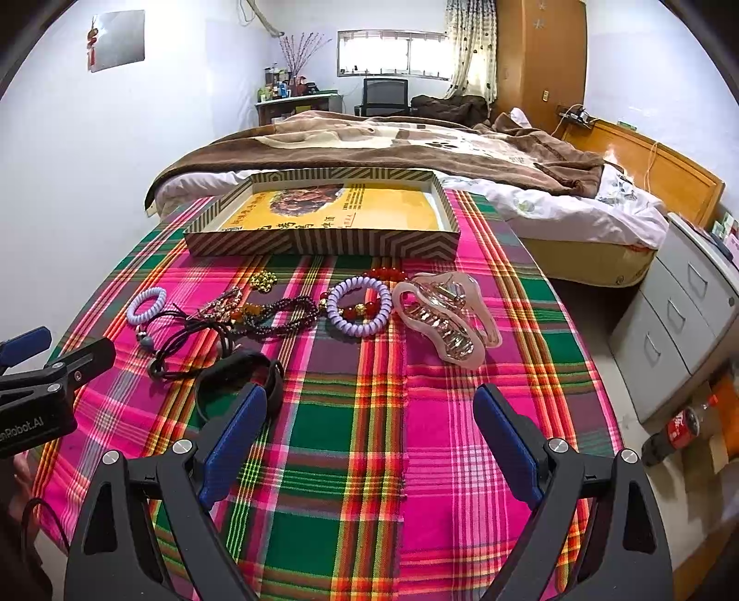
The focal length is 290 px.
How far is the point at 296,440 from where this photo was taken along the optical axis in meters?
0.16

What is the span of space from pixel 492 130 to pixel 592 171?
3.586ft

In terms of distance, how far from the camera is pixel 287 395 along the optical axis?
180 millimetres

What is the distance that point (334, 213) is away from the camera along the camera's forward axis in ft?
1.22

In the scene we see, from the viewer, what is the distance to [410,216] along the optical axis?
369mm

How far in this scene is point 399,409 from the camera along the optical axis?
17.3cm

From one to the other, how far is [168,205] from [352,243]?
82.4 centimetres

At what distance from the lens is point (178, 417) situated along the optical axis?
160 millimetres

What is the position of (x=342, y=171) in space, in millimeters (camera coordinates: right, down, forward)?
(-43, -239, 448)

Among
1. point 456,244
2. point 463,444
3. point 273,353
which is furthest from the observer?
point 456,244

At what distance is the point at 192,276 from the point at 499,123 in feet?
7.07

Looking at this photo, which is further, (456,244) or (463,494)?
(456,244)

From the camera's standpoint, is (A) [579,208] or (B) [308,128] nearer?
(A) [579,208]

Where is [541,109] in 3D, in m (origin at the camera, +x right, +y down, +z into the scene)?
(1.285, -1.482, 1.403)

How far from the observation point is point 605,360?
76.8cm

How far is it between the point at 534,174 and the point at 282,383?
1061mm

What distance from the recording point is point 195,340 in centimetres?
21.3
